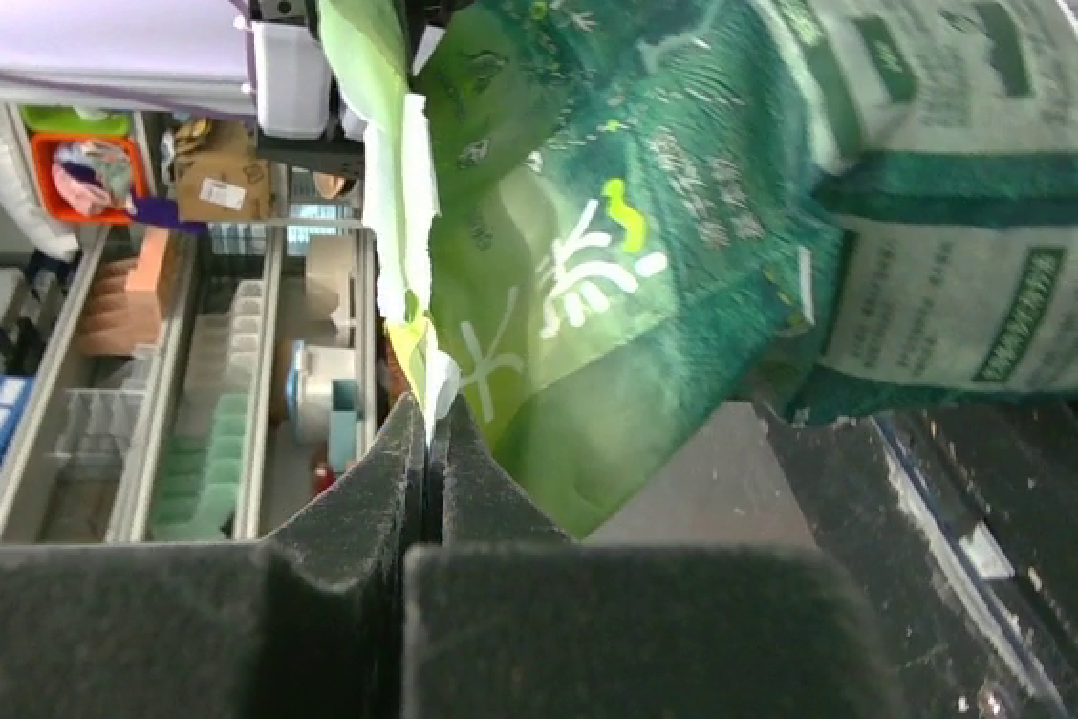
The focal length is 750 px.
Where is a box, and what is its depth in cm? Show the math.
Position in the image: (222, 174)
Opposite edges: (174, 171), (268, 171)
Apparent span = 268 - 174 = 94 px
True span: about 28.6 cm
Distance = focal length * true span / apparent span = 750 * 28.6 / 94 = 228.2 cm
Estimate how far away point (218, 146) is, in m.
2.32
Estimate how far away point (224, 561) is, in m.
0.03
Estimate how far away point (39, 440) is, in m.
2.01
